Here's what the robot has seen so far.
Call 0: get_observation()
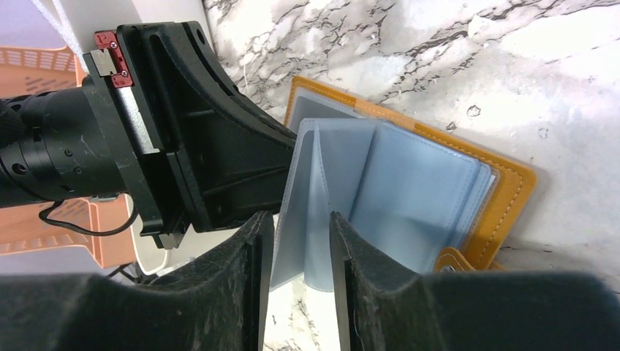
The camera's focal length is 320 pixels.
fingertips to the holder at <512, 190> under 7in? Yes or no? Yes
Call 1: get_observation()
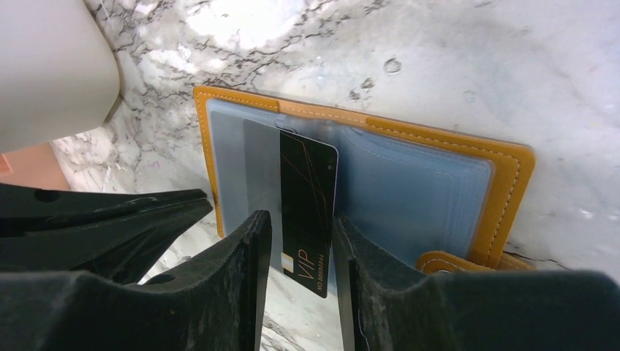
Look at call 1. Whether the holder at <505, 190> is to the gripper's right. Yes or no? Yes
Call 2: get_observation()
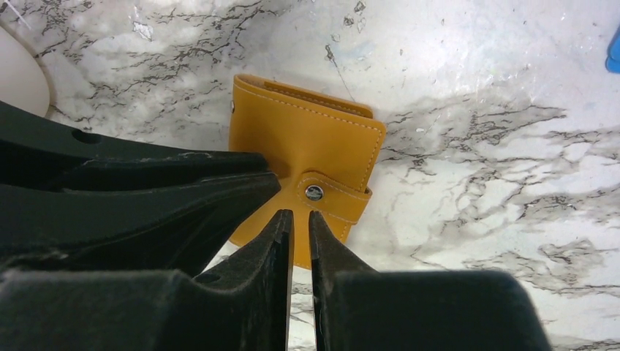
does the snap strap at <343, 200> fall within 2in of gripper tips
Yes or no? Yes
